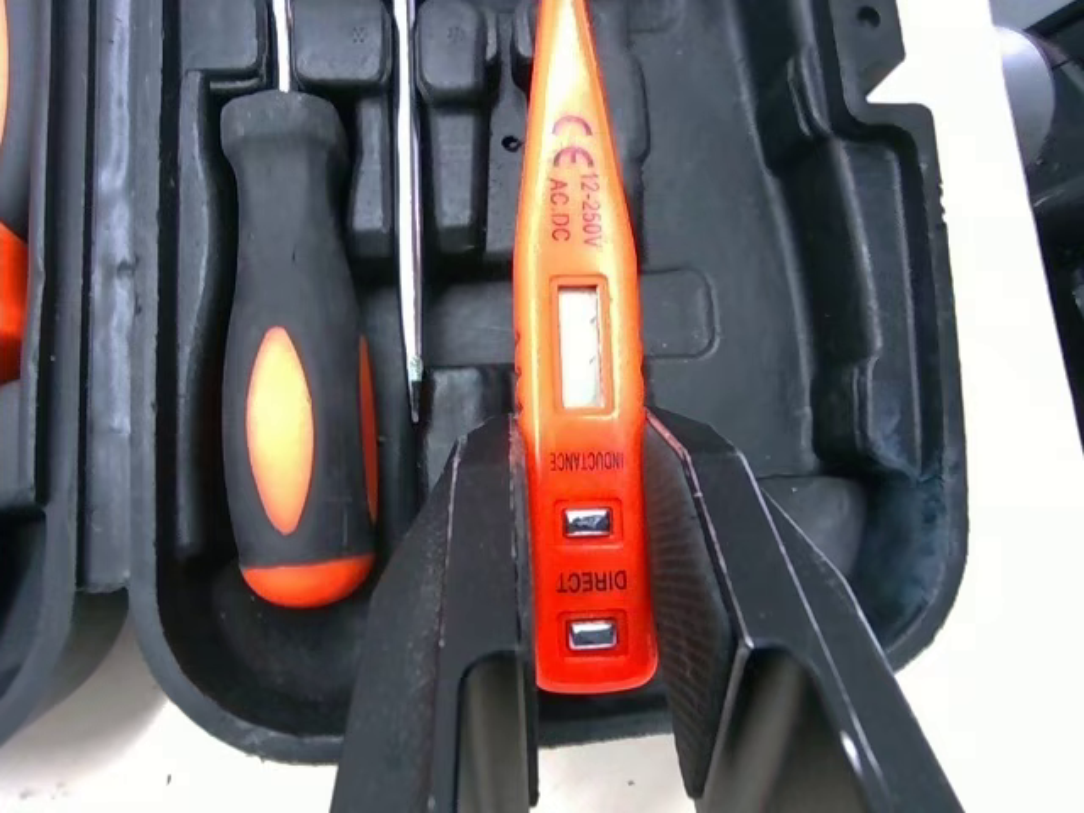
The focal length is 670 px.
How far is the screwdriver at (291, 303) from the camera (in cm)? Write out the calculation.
Actual span ~ 2.0 cm
Opposite edges: (233, 305), (356, 302)
Span in pixels = sqrt((356 - 233)**2 + (305 - 302)**2) = 123 px
Depth = focal length * actual span / span in pixels = 670 * 2.0 / 123 = 10.9 cm
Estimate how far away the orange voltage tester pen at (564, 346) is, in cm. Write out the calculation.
Actual span ~ 1.8 cm
Opposite edges: (516, 349), (641, 343)
Span in pixels = sqrt((641 - 516)**2 + (349 - 343)**2) = 125 px
Depth = focal length * actual span / span in pixels = 670 * 1.8 / 125 = 9.6 cm
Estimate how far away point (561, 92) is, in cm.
9.6
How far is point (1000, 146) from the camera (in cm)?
13.7
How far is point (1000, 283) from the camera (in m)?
0.13
